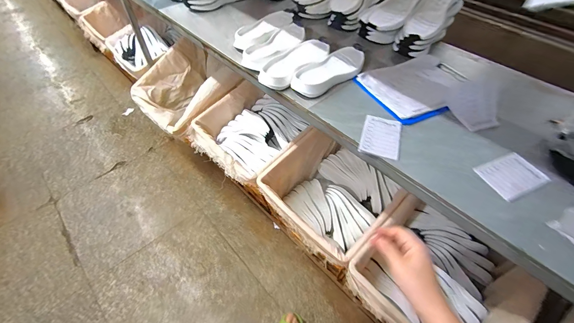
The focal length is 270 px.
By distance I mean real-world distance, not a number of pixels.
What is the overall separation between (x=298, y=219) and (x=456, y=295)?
63.1 centimetres

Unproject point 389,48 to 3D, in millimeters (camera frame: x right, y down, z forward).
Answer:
(338, -373, 889)

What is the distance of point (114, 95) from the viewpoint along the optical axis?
222.9 cm

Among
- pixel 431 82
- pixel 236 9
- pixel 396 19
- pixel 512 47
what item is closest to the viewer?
pixel 431 82

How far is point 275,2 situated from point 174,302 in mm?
1422

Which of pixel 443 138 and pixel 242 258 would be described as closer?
pixel 443 138

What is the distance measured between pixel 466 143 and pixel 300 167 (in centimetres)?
72.4

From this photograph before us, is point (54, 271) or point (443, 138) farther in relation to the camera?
point (54, 271)

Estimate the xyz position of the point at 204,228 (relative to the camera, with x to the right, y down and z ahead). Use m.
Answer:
(-0.466, 0.380, 1.520)

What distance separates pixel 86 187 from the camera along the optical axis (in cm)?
167.0

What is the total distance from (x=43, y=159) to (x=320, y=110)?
2043 mm

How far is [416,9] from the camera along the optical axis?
0.854 m

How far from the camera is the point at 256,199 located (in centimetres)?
131.1

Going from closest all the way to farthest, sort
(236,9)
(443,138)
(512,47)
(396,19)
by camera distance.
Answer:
(443,138) < (396,19) < (236,9) < (512,47)

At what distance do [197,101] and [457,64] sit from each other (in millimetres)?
1081

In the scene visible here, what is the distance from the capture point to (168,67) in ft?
5.022

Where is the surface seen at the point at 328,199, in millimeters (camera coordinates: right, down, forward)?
(207, 191, 1340)

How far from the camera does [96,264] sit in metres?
1.373

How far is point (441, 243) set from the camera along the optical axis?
3.860 feet

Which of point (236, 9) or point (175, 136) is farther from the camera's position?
point (175, 136)

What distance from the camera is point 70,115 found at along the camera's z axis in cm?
211.2

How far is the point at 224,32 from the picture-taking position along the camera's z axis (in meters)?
0.945

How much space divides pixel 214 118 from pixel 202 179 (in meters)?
0.546
